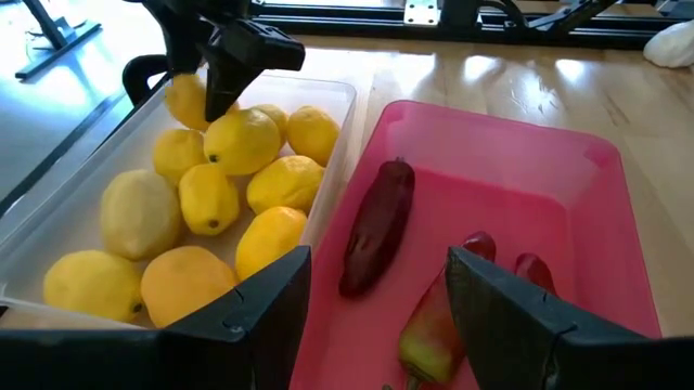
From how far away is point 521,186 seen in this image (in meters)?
0.323

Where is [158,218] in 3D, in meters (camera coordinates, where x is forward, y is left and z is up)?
(0.261, 0.143, -0.015)

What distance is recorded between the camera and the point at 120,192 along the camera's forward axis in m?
0.263

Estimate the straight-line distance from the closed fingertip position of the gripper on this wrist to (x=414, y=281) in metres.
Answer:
0.169

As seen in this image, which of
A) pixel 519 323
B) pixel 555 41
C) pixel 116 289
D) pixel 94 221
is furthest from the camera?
pixel 555 41

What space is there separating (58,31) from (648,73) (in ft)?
10.064

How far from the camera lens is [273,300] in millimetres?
67

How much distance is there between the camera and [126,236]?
0.252 meters

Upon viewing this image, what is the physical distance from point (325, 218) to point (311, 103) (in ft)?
0.689

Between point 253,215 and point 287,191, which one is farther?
point 253,215

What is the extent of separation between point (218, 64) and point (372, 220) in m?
0.169

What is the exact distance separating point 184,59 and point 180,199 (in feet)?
0.405

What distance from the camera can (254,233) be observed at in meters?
0.246

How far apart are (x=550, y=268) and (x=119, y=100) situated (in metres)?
2.255

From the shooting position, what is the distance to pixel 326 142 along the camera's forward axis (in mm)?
318

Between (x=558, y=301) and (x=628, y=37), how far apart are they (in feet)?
1.979

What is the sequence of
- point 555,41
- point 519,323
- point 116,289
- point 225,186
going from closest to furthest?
point 519,323 < point 116,289 < point 225,186 < point 555,41

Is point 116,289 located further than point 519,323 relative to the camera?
Yes

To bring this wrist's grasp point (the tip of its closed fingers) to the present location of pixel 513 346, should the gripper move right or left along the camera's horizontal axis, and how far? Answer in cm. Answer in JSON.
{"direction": "right", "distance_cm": 2.3}

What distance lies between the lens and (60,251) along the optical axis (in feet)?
0.920

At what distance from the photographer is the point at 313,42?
530 mm

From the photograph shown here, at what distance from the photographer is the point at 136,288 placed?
238 mm

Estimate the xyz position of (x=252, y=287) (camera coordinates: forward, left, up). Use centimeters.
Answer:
(7.3, 2.0, -1.9)

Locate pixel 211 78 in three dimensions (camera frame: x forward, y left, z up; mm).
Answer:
(281, 111, 96)

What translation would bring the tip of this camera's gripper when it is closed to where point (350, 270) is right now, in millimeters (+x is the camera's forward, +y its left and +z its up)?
(141, 10, -32)

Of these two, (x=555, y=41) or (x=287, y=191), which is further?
(x=555, y=41)

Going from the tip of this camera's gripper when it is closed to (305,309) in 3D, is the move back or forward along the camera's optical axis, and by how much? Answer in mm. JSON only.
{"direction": "back", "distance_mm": 18}
